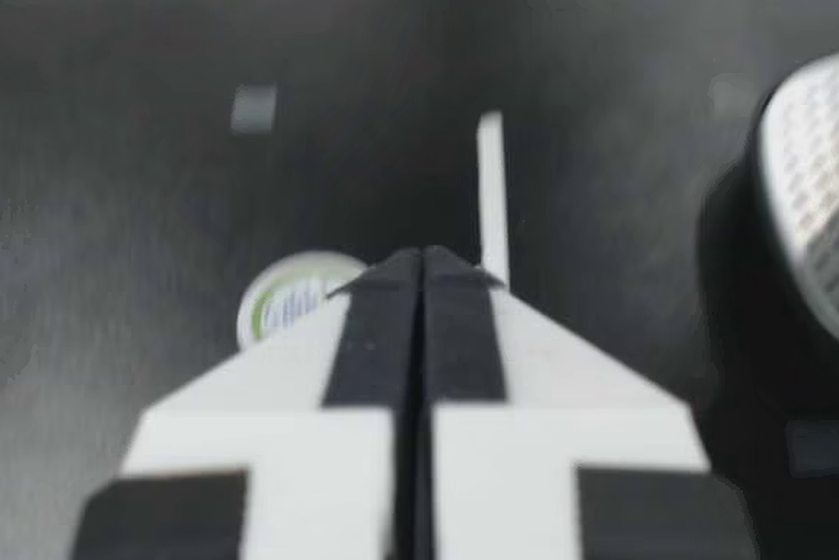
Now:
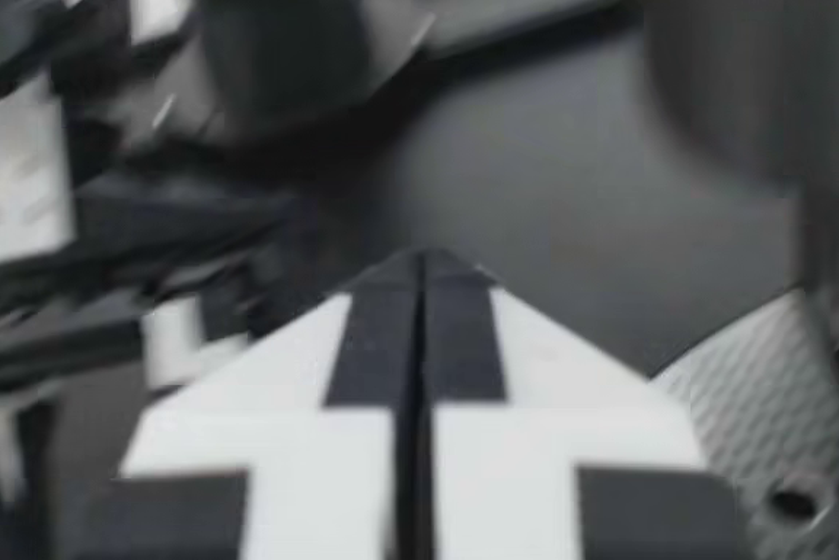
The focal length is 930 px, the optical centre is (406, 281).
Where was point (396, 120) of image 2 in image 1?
out of view
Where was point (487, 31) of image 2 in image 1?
out of view
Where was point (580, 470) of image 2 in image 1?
on the gripper
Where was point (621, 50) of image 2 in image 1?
out of view
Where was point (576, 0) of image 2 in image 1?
out of view
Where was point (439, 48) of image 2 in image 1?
out of view
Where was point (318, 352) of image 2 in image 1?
on the gripper
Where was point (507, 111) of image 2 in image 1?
out of view
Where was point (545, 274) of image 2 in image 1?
out of view
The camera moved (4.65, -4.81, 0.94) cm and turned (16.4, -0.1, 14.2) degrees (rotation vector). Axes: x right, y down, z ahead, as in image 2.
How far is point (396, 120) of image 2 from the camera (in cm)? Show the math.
Same point in image 1: out of view, so can't triangulate
Estimated depth: about 63.4 cm
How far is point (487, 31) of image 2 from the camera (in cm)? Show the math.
Same point in image 1: out of view, so can't triangulate
Estimated depth: about 68.2 cm
